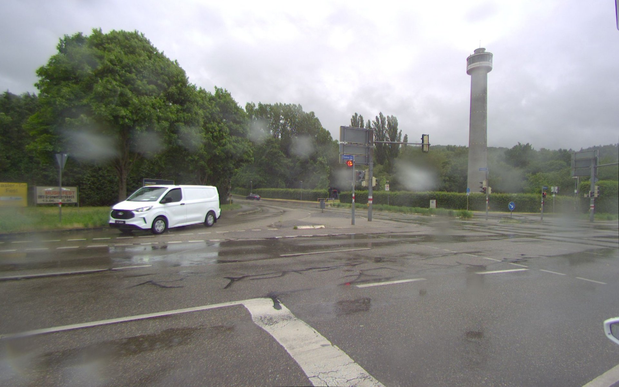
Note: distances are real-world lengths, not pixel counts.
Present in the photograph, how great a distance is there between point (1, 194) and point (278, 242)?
1590 centimetres

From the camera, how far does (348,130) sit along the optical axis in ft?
69.9

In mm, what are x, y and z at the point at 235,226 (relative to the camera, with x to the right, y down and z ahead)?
(-3536, 1346, 14621)

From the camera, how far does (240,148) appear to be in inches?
1141

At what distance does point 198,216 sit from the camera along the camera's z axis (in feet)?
48.4

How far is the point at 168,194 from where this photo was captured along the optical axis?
13.2 m

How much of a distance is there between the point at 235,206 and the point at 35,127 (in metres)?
16.2

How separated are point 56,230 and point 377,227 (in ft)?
44.5

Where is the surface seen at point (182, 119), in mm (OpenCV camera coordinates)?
(-9410, -5368, 23138)

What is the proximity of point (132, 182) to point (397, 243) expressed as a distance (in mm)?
38086

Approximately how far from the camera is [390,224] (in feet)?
56.6

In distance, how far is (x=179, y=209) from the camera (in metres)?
13.5

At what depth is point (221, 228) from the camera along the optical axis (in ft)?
46.1

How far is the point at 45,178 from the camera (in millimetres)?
34698

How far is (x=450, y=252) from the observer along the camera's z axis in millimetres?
8410

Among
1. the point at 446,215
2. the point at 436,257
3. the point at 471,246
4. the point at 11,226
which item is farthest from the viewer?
the point at 446,215

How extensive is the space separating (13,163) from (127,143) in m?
22.9

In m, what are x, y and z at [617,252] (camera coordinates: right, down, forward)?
(8.79, 1.56, 9.13)

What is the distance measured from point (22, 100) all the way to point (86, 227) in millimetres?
35586

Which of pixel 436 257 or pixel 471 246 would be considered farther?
pixel 471 246

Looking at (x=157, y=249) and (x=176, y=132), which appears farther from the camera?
(x=176, y=132)

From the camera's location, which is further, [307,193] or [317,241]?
[307,193]

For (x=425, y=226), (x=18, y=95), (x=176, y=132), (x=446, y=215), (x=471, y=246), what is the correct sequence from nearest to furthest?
1. (x=471, y=246)
2. (x=425, y=226)
3. (x=176, y=132)
4. (x=446, y=215)
5. (x=18, y=95)
